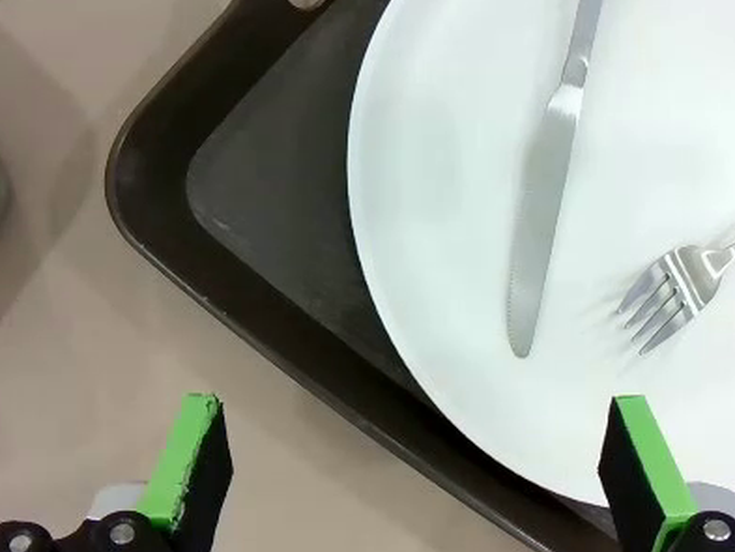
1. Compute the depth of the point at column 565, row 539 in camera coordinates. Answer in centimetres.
That's 22.8 centimetres.
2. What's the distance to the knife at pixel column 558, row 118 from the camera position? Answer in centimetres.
Its depth is about 23.9 centimetres.
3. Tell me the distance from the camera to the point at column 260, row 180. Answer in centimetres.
That's 24.4 centimetres.
